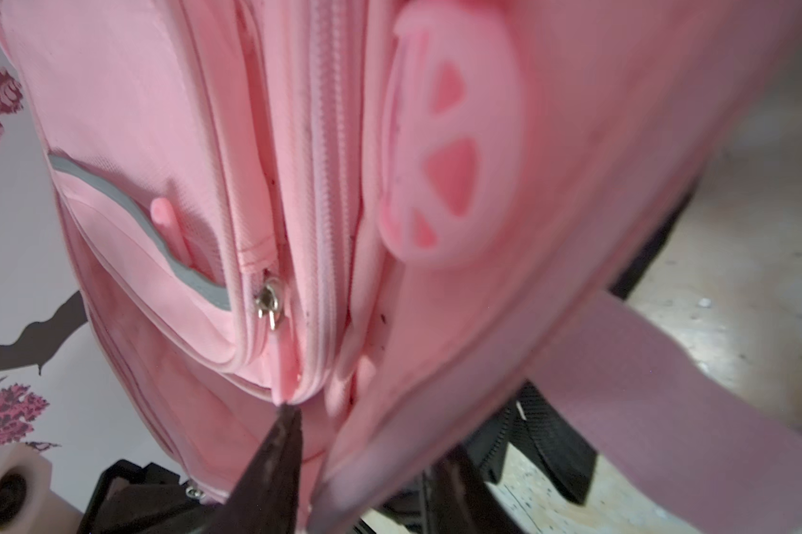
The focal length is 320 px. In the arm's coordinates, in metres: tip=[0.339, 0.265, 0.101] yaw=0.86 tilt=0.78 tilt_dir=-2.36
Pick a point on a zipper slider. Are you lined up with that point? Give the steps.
Zipper slider: at (268, 299)
Going straight down, the gripper lands at: (375, 425)
Error right in the image ~ -0.047 m
Error up in the image ~ 0.021 m
Image right, in the arm's axes = (cos(yaw), sin(yaw)) = (cos(0.86), sin(0.86)) = (0.652, 0.758)
Image up, in the arm's axes = (-sin(yaw), cos(yaw)) = (-0.758, 0.652)
Move = error right * image right + error up * image up = -0.047 * (0.652, 0.758) + 0.021 * (-0.758, 0.652) = (-0.047, -0.022) m
Target = tip + move = (0.339, 0.265) + (-0.047, -0.022) = (0.292, 0.243) m
Distance to move = sqrt((-0.047)**2 + (-0.022)**2) = 0.052 m
Lined up (within 0.02 m)? 0.052 >= 0.02, so no
